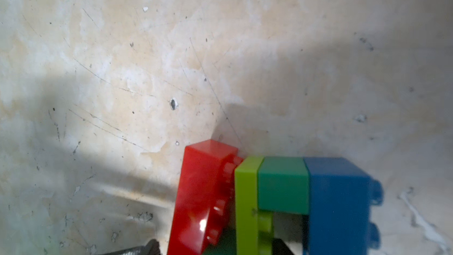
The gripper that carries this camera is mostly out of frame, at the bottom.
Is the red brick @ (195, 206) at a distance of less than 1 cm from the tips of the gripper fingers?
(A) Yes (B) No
(B) No
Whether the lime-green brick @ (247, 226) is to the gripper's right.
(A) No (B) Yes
(B) Yes
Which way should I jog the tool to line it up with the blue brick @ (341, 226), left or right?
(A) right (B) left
(A) right
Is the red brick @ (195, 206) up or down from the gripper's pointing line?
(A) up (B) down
(A) up
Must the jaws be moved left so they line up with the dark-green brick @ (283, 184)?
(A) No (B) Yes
(A) No
